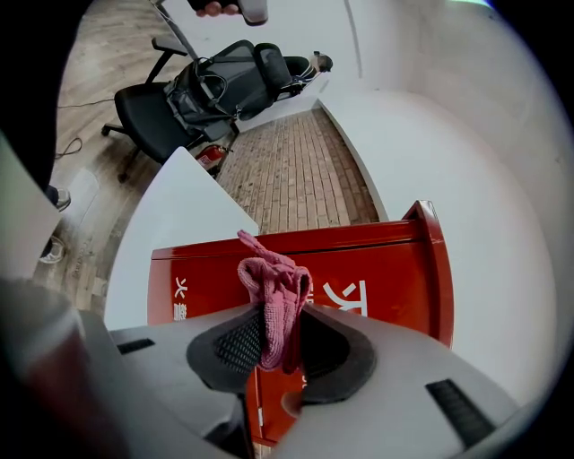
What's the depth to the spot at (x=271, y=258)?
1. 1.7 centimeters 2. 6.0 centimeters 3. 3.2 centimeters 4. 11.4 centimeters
4.
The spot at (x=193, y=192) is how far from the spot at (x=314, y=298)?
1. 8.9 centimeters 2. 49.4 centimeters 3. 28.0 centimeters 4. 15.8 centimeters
2.
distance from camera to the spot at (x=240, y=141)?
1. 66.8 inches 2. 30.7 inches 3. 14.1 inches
1.
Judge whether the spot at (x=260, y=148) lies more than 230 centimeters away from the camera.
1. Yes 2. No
2.
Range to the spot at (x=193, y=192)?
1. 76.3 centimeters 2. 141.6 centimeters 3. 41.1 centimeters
3.
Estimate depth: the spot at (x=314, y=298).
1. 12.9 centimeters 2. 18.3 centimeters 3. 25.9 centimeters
1.
